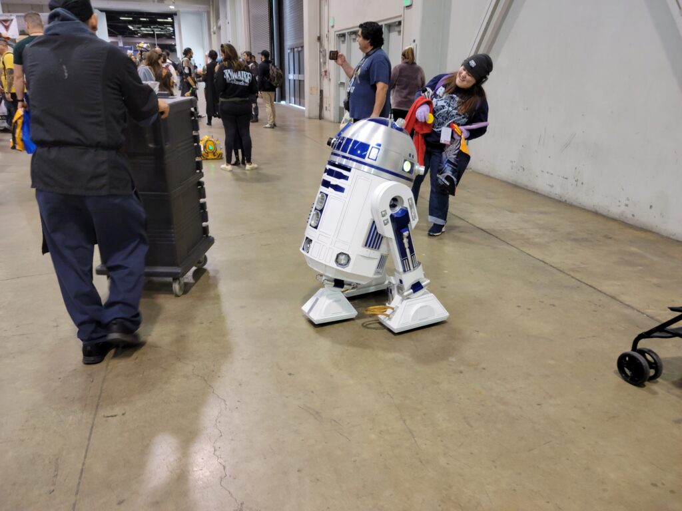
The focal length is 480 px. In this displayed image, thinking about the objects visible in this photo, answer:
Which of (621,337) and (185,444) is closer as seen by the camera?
(185,444)

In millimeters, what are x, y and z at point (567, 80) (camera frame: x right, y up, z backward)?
(2372, 1834, -5012)

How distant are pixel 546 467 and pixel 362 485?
2.16ft

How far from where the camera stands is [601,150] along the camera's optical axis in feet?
15.3

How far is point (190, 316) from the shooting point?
2701mm

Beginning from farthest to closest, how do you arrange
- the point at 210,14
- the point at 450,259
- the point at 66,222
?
1. the point at 210,14
2. the point at 450,259
3. the point at 66,222

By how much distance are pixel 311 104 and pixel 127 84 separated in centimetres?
1119

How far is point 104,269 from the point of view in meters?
2.77

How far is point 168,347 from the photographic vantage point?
238 centimetres

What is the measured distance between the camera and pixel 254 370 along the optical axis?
7.20ft

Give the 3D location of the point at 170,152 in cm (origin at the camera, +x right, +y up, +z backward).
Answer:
(-97, 59, -272)

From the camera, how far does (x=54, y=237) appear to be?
2076 millimetres

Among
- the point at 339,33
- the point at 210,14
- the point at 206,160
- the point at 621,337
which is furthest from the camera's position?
the point at 210,14

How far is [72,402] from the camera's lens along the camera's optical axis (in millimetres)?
1976

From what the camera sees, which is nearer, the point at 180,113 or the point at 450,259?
the point at 180,113

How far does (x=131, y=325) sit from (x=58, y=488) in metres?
0.84

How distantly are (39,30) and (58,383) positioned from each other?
4479 mm

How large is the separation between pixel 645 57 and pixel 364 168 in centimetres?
340

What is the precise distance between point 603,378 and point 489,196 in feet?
11.6

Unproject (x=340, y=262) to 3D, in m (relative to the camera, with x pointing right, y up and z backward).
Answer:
(0.00, -0.03, -2.38)

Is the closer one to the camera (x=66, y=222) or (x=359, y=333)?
(x=66, y=222)

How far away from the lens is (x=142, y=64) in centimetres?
779

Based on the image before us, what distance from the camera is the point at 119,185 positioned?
2.08 m
